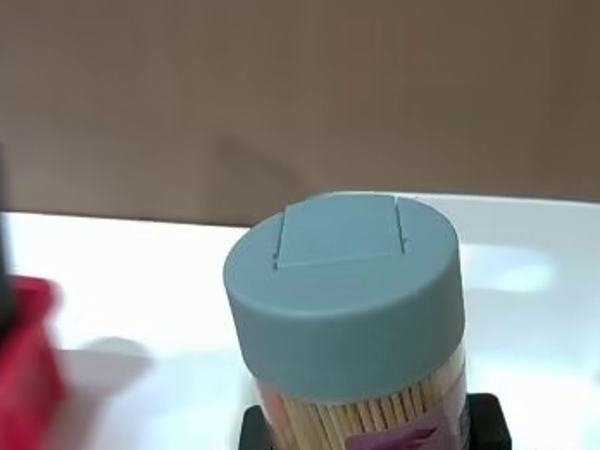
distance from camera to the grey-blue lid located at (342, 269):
12.3cm
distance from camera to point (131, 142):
51.2cm
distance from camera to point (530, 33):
41.0cm
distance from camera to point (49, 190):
55.3cm
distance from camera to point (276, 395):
12.9cm
